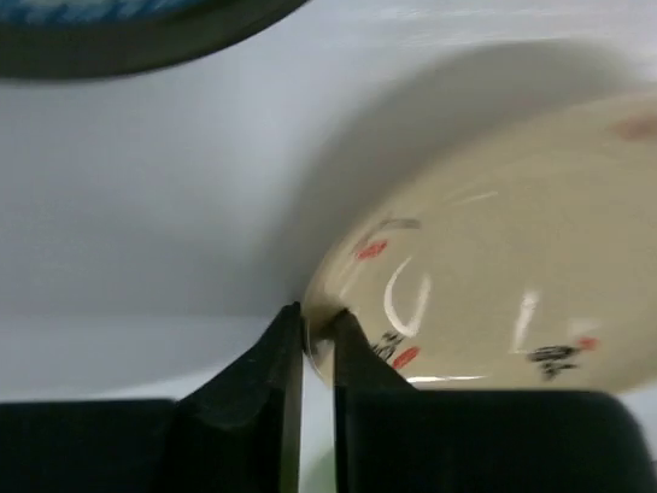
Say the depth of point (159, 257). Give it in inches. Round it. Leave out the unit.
5
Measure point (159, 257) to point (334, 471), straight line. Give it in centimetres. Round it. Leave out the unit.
16
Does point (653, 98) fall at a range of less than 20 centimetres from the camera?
yes
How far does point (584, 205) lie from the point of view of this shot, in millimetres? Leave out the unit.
140
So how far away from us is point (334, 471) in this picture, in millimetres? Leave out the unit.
230
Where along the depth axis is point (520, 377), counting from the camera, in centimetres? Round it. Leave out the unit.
20
